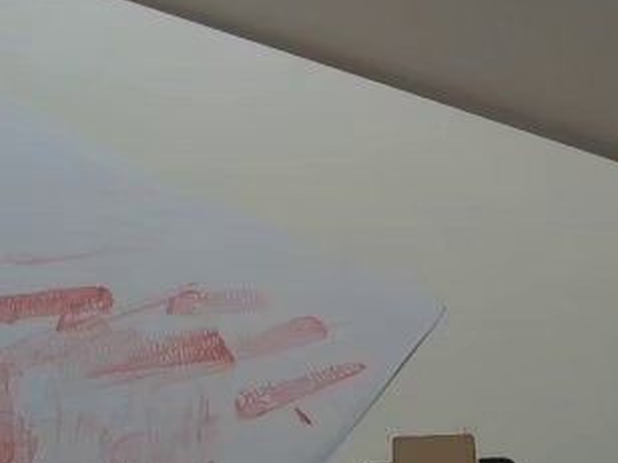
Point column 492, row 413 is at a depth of twenty-four centimetres.
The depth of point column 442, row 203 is thirty-one centimetres.
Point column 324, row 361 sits twenty-five centimetres from the camera.
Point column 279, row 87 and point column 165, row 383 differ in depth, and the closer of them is point column 165, row 383.
